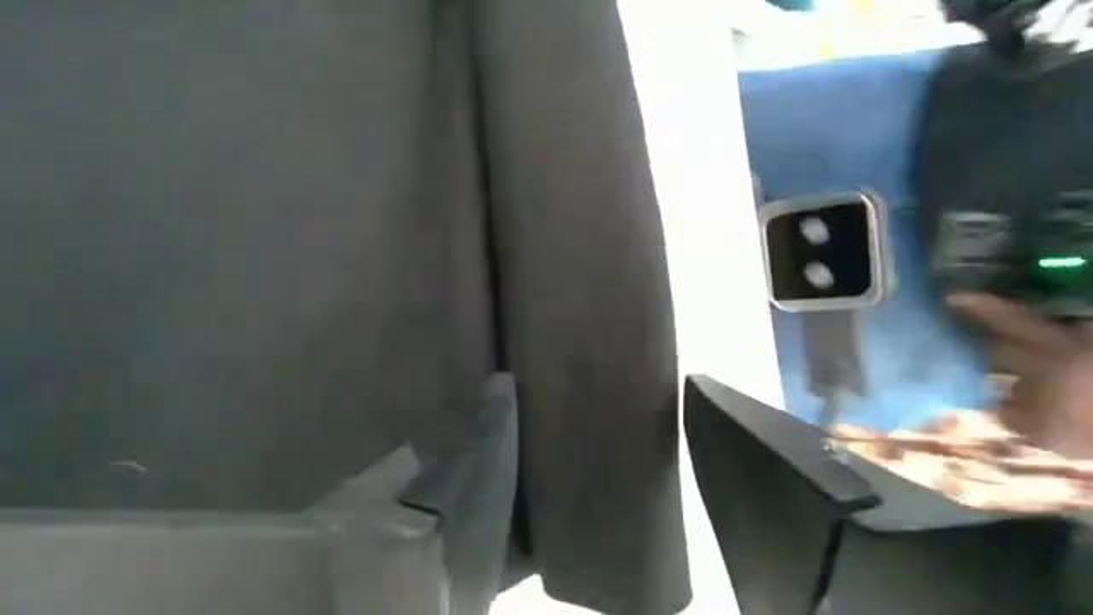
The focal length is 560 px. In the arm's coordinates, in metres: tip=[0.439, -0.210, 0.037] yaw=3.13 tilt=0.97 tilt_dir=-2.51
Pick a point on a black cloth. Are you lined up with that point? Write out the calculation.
Black cloth: pixel (332, 216)
Where the gripper would land if lowered vertically: (547, 409)
Offset right in the image ≈ -0.037 m
Offset up in the image ≈ 0.040 m
Image right, in the arm's axes = (cos(yaw), sin(yaw)) = (cos(3.13), sin(3.13)) = (-1.000, 0.012)
Image up, in the arm's axes = (-sin(yaw), cos(yaw)) = (-0.012, -1.000)
Move = offset right × image right + offset up × image up = -0.037 × (-1.000, 0.012) + 0.040 × (-0.012, -1.000) = (0.037, -0.040) m
Goal = tip + move = (0.439, -0.210) + (0.037, -0.040) = (0.476, -0.250) m
Length of the move = √(0.037² + (-0.040)²) = 0.054 m
Lined up (within 0.02 m)? 0.054 ≥ 0.02, so no
